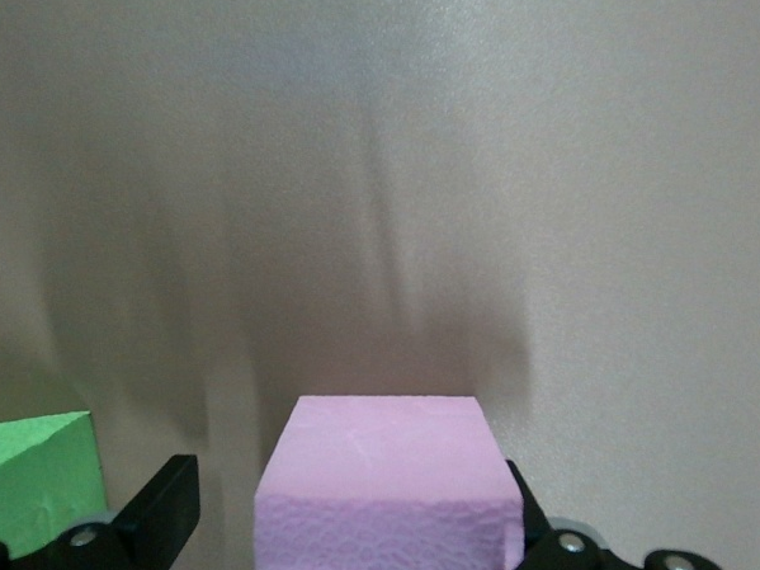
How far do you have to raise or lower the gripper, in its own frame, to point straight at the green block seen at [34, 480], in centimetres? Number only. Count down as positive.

-1.0

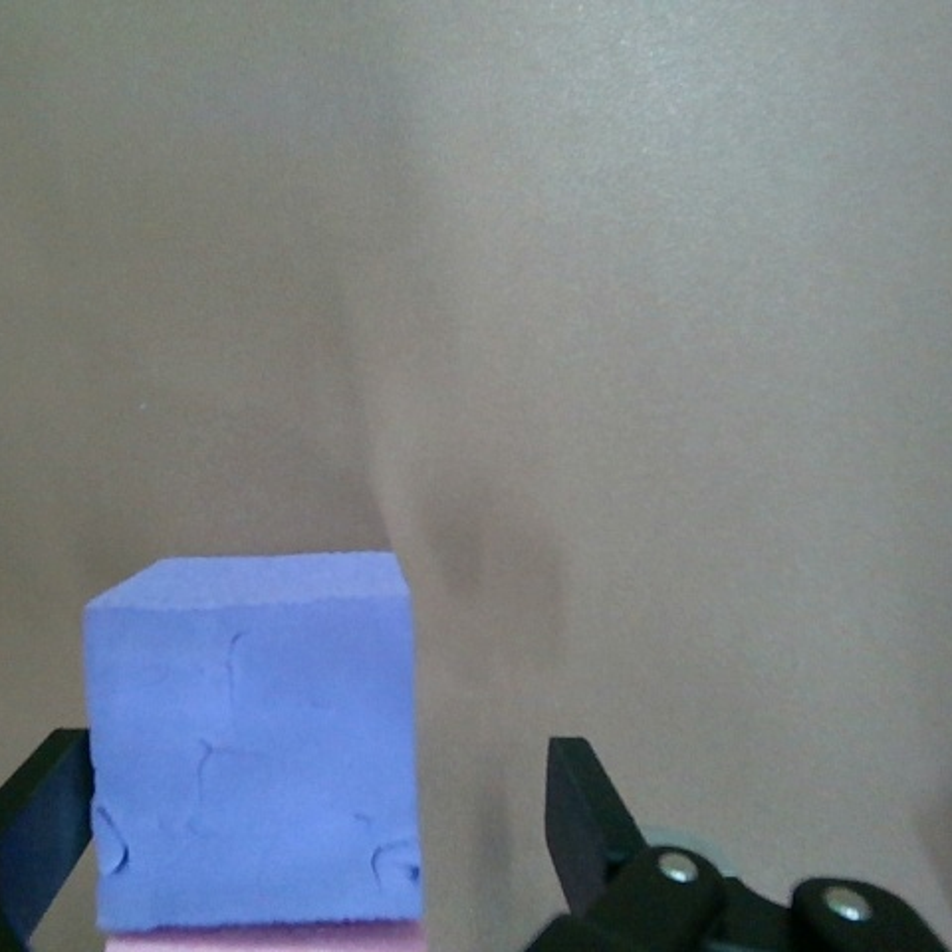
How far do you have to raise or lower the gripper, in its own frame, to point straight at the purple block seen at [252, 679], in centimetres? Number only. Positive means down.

-3.0

